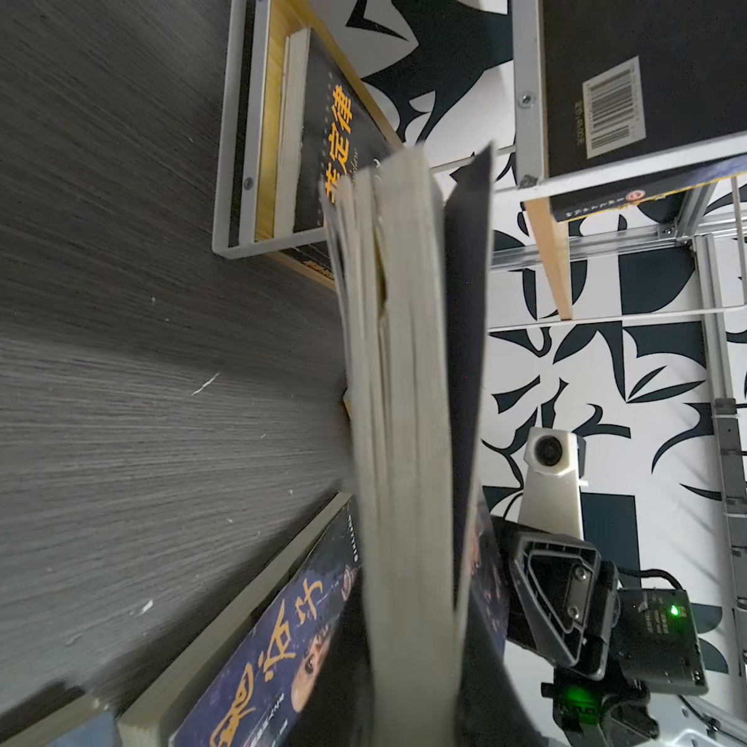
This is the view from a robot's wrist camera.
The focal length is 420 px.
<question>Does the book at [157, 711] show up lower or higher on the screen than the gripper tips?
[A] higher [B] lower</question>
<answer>B</answer>
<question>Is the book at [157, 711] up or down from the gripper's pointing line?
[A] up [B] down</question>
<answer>B</answer>
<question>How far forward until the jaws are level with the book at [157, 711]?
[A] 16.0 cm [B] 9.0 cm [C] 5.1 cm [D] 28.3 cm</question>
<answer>C</answer>
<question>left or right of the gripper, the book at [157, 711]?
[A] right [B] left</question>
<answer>B</answer>
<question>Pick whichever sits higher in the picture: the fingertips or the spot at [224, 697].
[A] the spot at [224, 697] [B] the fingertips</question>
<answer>B</answer>
